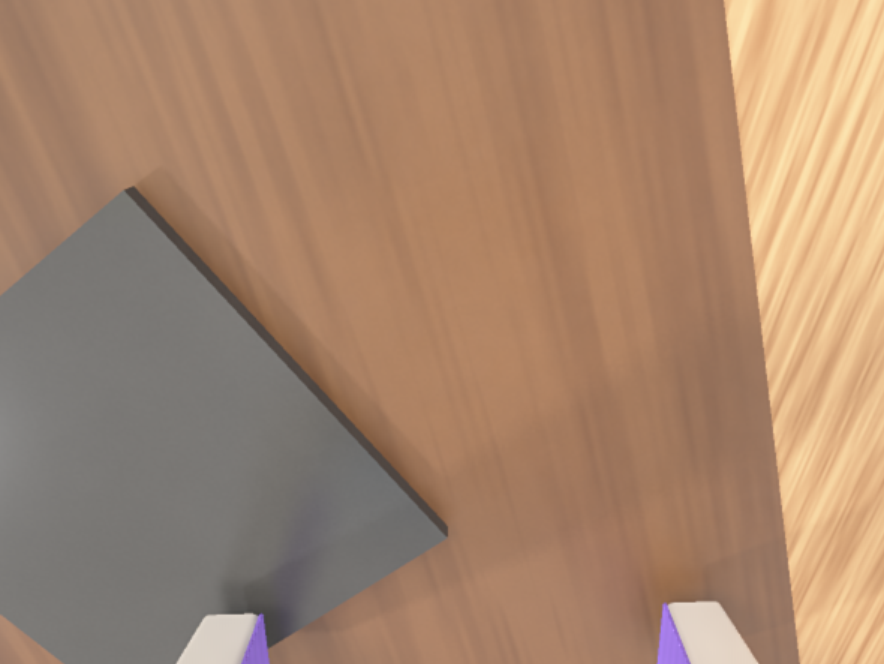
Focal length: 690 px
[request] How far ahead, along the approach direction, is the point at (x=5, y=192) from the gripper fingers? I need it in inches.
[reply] 0.2 in
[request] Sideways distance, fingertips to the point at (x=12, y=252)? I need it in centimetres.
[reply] 6.7 cm to the left
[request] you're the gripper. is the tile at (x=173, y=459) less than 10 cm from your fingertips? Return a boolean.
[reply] true
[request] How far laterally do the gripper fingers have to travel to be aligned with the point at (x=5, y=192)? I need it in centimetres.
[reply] 6.6 cm to the left
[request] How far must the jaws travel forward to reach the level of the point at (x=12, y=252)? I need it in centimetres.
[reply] 0.6 cm
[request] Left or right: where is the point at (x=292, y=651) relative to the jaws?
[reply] left
